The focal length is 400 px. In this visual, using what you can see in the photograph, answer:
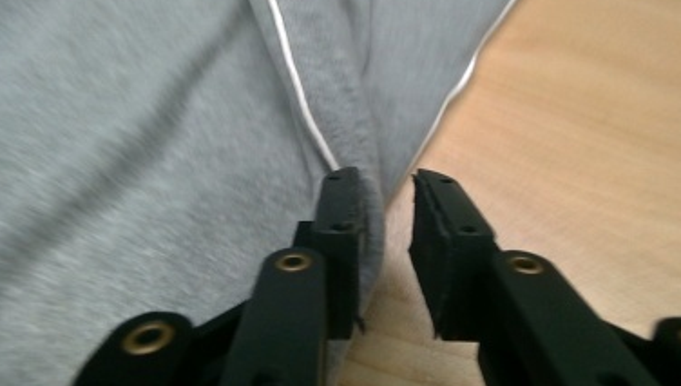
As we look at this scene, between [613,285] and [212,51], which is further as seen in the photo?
[212,51]

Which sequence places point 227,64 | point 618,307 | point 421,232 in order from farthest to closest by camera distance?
point 227,64 → point 618,307 → point 421,232

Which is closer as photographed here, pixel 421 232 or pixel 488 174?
pixel 421 232

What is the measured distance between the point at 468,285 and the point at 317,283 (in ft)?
0.101

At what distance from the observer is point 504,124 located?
0.482ft

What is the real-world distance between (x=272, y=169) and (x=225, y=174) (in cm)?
1.5

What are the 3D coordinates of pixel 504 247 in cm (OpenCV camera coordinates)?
(5.3, 1.8, 12.6)

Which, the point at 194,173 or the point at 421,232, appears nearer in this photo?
the point at 421,232

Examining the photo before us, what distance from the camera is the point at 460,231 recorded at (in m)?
0.075

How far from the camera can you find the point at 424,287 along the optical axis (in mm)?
89

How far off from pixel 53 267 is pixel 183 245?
5.0 centimetres

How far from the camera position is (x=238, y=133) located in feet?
0.441

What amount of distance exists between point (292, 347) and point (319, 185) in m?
0.070

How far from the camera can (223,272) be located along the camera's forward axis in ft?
0.344

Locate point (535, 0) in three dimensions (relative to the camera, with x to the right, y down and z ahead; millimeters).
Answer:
(89, -88, 176)

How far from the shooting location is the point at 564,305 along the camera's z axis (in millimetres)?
59

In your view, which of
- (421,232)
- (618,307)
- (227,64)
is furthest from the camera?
(227,64)

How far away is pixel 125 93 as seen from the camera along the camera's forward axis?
14.6cm

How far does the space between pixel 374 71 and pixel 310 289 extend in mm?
112

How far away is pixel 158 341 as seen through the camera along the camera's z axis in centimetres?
6.0

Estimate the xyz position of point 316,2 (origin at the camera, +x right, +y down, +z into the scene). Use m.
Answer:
(-0.010, -0.075, 0.154)

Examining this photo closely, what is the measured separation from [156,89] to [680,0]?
230 millimetres

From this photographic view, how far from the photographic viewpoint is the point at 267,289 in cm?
6.5
